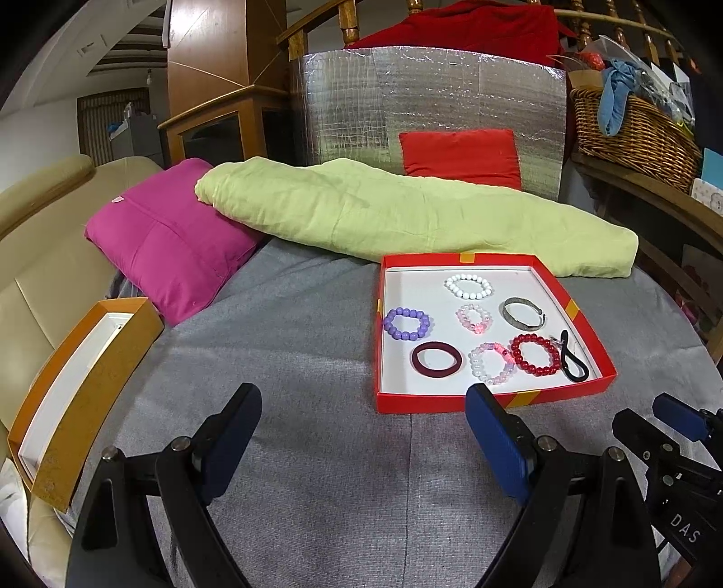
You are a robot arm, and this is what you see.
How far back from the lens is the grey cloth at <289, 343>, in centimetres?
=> 32.6 centimetres.
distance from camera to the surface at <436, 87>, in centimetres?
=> 70.2 centimetres.
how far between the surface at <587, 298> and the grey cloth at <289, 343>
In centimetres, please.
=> 47.1 centimetres.
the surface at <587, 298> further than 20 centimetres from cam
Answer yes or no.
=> Yes.
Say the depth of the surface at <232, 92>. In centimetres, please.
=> 60.4 centimetres.
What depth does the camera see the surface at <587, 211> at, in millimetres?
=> 818 millimetres.
